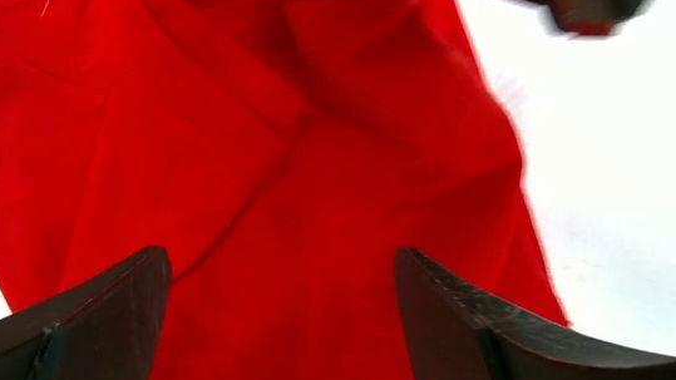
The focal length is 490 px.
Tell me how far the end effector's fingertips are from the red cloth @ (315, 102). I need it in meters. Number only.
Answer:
0.075
